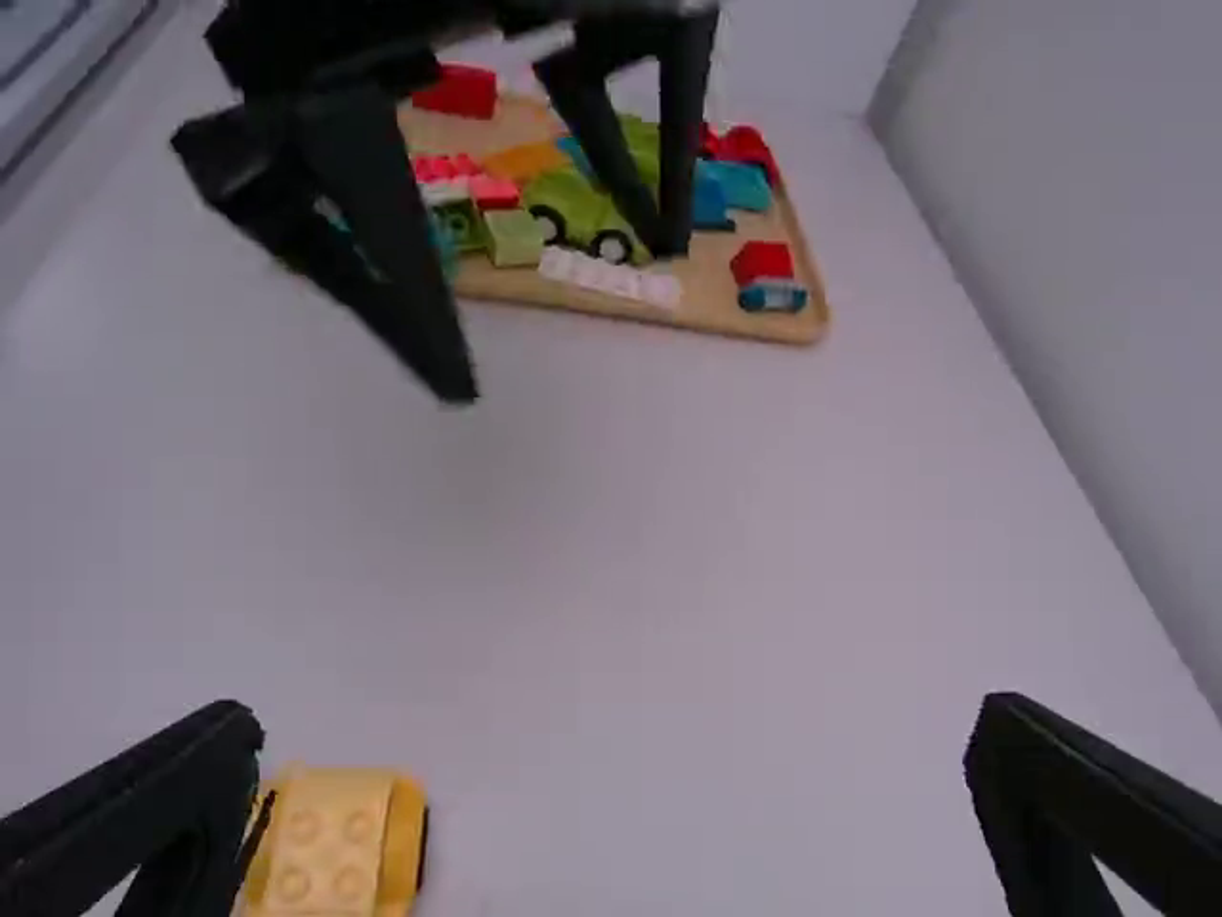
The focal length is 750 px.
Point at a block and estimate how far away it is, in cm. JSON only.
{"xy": [516, 237], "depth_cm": 48.0}
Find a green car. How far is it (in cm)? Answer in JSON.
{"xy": [579, 218], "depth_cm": 50.6}
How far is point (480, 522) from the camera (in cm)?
36.4
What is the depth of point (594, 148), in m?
0.246
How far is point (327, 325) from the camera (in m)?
0.427
